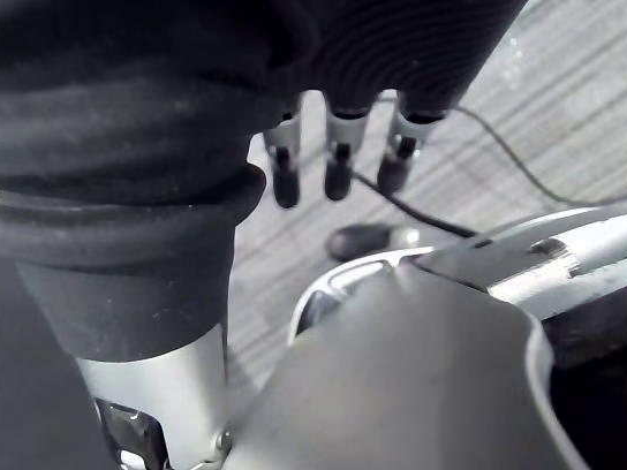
what is distance of the surface at (598,122) to the camera
I need it in millimeters. Number only.
457
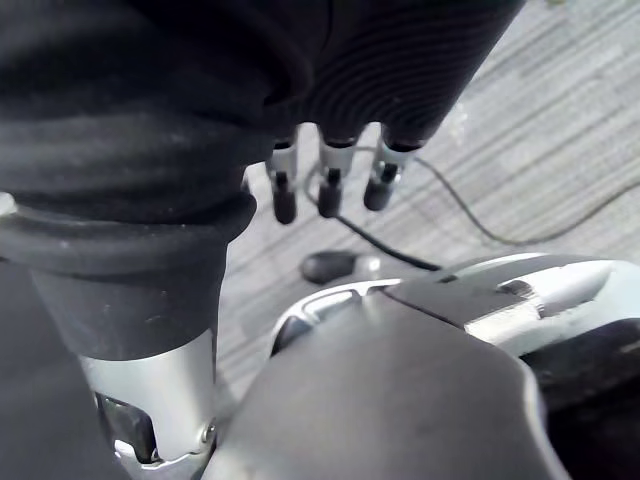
what is distance of the surface at (269,440) to the camera
I need it in millimeters. Number only.
72
